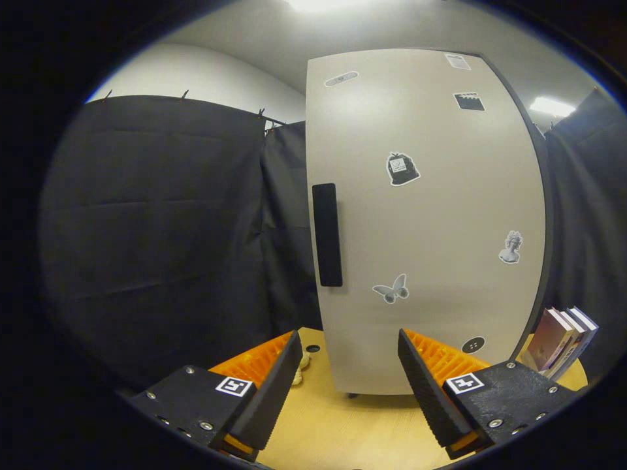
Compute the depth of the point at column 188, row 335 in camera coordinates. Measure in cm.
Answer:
70.3
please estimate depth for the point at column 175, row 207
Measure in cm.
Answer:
76.1
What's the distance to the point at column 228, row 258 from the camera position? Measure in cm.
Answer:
93.2
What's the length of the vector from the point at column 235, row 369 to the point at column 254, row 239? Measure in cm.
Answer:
96.0
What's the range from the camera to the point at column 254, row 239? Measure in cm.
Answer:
102.1
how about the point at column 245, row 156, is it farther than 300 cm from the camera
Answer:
no
